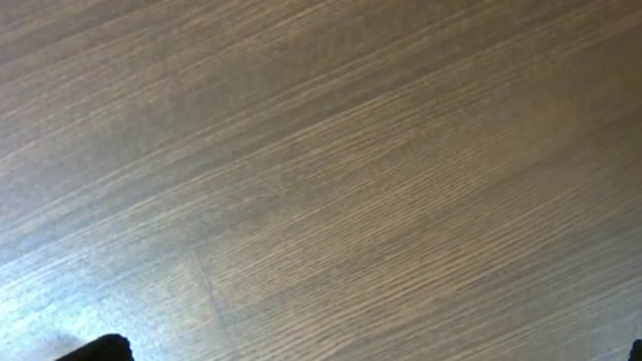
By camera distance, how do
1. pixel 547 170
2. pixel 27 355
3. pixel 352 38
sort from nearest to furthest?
pixel 547 170 < pixel 352 38 < pixel 27 355

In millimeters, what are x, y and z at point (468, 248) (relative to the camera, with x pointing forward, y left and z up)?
(313, -94, -43)

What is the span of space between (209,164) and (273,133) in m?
0.05

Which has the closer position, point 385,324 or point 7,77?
point 385,324

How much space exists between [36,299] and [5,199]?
0.07 m

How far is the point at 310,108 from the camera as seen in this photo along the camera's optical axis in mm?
336

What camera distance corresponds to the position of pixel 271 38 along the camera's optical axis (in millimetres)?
343

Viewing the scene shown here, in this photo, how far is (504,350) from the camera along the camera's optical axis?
0.31 m

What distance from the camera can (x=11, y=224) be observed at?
367mm

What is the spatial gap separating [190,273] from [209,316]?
31 mm

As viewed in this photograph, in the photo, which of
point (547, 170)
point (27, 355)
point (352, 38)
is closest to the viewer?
point (547, 170)

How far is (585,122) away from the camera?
304 mm

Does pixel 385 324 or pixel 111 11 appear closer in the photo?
pixel 385 324

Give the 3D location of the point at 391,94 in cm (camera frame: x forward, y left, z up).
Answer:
(32.7, -4.7, 5.6)

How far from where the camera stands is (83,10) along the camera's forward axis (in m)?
0.37

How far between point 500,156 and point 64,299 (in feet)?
0.99

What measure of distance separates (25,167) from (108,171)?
5.9 centimetres

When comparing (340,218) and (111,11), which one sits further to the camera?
(111,11)

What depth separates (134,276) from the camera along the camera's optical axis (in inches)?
13.78

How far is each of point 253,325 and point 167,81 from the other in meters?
0.17

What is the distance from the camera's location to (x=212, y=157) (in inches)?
13.59

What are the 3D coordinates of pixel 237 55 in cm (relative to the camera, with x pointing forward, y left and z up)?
(34.6, 5.4, 8.4)

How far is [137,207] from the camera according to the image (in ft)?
1.16
